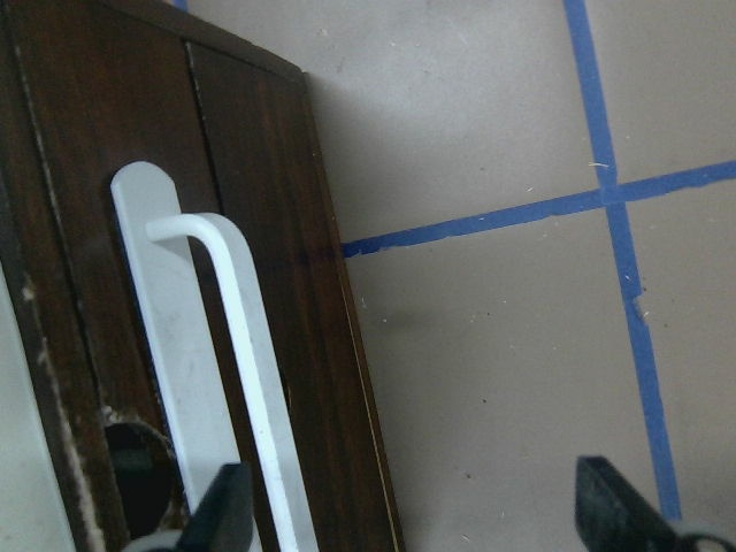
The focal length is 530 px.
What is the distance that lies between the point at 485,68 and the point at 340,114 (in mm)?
90

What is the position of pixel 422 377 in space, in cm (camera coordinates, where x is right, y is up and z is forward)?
(3.0, -6.6, 33.1)

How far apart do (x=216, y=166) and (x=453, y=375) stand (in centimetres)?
18.5

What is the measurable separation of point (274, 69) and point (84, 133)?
14.6cm

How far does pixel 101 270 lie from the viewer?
0.553ft

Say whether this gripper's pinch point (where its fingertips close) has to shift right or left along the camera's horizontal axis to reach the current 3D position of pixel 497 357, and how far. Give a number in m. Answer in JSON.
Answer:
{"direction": "right", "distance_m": 0.061}

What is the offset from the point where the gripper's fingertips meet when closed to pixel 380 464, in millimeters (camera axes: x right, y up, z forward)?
(-8, -61, 176)

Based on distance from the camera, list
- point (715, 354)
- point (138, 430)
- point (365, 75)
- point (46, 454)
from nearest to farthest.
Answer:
point (46, 454), point (138, 430), point (715, 354), point (365, 75)

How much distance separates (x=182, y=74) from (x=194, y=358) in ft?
0.384

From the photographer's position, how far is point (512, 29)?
0.285 meters

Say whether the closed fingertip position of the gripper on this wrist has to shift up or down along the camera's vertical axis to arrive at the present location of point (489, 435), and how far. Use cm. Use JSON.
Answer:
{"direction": "down", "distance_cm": 3.8}

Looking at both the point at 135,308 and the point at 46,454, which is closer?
the point at 46,454

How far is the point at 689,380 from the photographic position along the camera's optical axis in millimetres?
277

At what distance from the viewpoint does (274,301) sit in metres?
0.256

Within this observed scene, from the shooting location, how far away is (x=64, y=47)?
0.552 feet

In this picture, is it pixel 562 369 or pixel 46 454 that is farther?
pixel 562 369

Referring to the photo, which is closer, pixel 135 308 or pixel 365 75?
pixel 135 308

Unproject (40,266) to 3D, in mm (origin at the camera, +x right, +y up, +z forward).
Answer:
(-94, 2, 150)

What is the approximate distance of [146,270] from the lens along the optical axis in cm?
17.9

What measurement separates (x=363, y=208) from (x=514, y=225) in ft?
0.302

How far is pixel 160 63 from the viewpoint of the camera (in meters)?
0.208

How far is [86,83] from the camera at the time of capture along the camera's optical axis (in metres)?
0.174

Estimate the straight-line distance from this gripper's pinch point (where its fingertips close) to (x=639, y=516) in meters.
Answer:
0.066

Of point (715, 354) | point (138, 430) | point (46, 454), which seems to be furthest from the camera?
point (715, 354)

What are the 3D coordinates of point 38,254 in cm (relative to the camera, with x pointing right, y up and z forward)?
(-9.5, 0.5, 14.9)

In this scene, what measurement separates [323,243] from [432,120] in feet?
0.314

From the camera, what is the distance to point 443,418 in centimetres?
33.0
